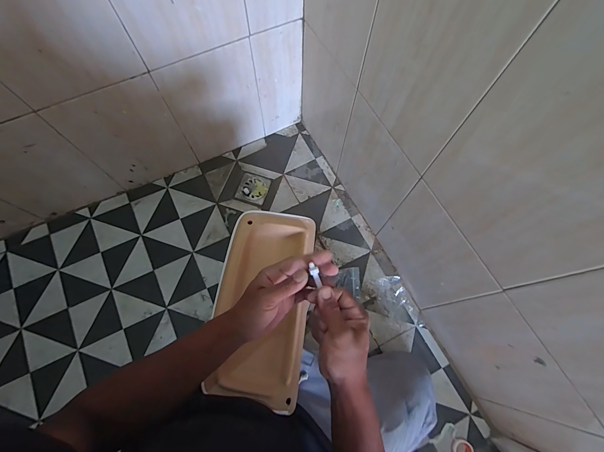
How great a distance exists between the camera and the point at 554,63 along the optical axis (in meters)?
0.32

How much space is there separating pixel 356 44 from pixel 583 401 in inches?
29.19

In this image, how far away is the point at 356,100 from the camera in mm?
710

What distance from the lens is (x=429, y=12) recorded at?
427mm

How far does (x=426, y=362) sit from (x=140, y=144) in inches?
40.81

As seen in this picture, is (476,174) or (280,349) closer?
(476,174)

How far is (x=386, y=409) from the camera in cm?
61.3

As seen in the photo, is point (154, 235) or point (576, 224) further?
point (154, 235)

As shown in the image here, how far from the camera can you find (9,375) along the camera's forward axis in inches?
33.02

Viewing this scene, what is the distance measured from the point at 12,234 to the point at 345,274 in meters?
1.07

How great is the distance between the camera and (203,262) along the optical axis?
949 millimetres

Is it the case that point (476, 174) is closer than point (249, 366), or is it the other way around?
point (476, 174)

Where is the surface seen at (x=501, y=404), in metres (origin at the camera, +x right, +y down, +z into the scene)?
(0.481, 0.432, 0.731)

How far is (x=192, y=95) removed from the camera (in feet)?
2.68

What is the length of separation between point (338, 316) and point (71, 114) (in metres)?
0.76

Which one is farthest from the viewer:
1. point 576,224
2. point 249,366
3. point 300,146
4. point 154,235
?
point 300,146

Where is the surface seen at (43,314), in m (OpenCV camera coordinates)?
(-0.766, 0.262, 0.894)

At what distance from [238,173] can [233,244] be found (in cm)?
49.8

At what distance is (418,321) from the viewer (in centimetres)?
89.0

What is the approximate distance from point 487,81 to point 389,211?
446 mm

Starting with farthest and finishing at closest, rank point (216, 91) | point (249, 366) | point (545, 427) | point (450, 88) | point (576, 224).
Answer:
point (216, 91)
point (545, 427)
point (249, 366)
point (450, 88)
point (576, 224)

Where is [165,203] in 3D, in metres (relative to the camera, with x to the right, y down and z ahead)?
(-0.460, -0.076, 1.017)

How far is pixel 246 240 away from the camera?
62.5 cm
